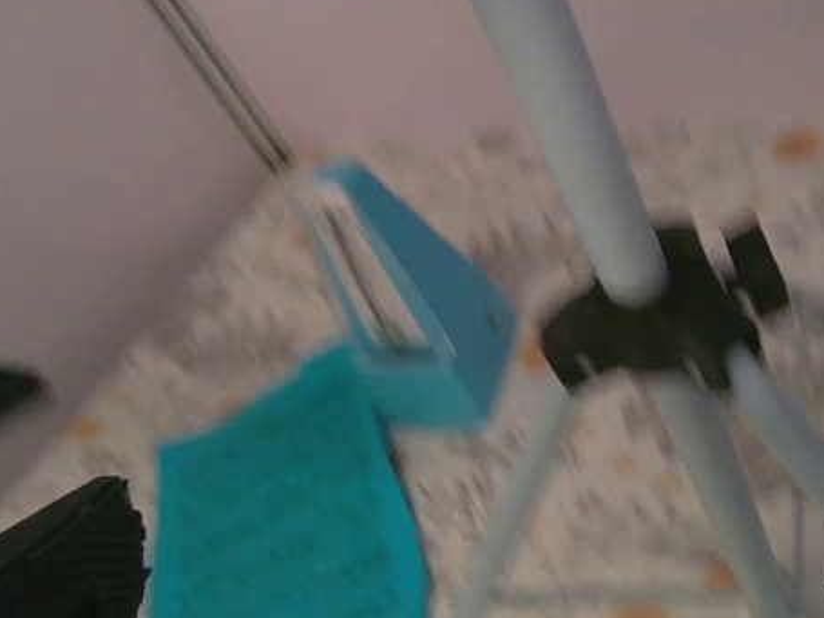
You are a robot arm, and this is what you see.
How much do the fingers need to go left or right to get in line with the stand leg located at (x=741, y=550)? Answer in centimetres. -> right: 9.7
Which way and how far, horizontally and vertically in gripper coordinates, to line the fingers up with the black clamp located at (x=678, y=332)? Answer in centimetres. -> right: 4.8, then down: 3.6
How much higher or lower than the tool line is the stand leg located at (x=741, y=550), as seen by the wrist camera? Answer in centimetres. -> down: 16.3
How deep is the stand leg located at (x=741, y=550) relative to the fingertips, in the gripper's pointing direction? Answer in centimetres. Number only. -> 15.2
